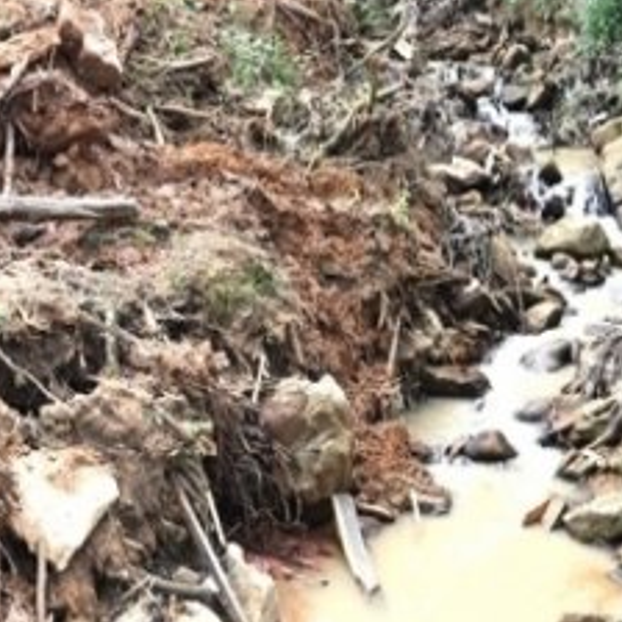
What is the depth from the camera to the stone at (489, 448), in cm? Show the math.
Opposite edges: (453, 451), (517, 451)
Real span parallel to the image plane ≈ 32.5 cm
Apparent span = 517 - 453 = 64 px
Focal length ≈ 1360 px
Depth = focal length * real span / apparent span = 1360 * 32.5 / 64 = 690.6 cm
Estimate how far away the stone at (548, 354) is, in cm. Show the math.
Opposite edges: (519, 363), (577, 342)
Real span parallel to the image plane ≈ 35.5 cm
Apparent span = sqrt((577 - 519)^2 + (363 - 342)^2) = 62 px
Depth = focal length * real span / apparent span = 1360 * 35.5 / 62 = 778.7 cm
